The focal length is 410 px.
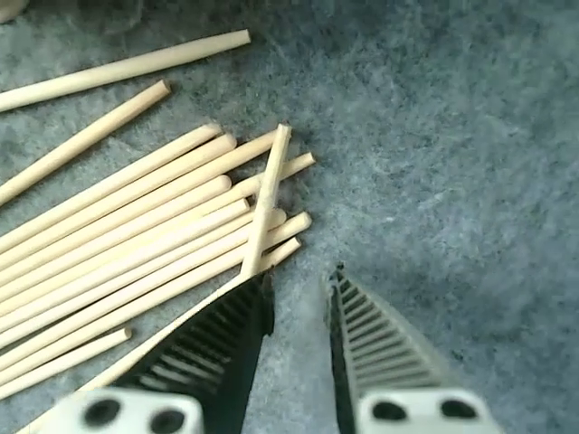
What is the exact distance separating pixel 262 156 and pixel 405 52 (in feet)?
0.180

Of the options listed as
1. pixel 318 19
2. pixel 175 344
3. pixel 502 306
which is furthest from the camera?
pixel 502 306

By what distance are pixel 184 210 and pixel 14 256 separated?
0.246 ft

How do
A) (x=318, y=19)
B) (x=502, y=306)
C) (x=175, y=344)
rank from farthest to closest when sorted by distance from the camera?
1. (x=502, y=306)
2. (x=318, y=19)
3. (x=175, y=344)

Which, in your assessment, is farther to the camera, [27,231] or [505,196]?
[27,231]

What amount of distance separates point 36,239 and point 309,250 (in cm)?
10.5

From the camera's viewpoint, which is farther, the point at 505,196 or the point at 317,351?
the point at 317,351

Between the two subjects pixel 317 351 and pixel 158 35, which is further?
pixel 317 351

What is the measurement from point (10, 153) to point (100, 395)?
11.5 cm

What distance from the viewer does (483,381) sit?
15.2 centimetres

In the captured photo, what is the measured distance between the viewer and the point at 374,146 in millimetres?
132

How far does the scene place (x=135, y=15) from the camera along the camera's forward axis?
0.426ft

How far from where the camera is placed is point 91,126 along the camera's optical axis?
5.49 inches

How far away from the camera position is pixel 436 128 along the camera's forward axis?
12.8 centimetres

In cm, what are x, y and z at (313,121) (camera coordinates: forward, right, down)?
(13.2, 0.8, -3.1)

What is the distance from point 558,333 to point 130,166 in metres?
0.160

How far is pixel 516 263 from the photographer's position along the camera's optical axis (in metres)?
0.138

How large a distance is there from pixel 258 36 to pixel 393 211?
0.232 feet

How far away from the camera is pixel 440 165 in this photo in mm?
132

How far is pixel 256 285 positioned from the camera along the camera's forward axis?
12.4cm

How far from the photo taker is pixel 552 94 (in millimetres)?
121

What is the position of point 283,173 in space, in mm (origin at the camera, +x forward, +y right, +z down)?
(137, -2, -15)

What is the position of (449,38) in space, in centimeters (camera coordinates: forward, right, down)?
(12.0, 4.7, -5.2)
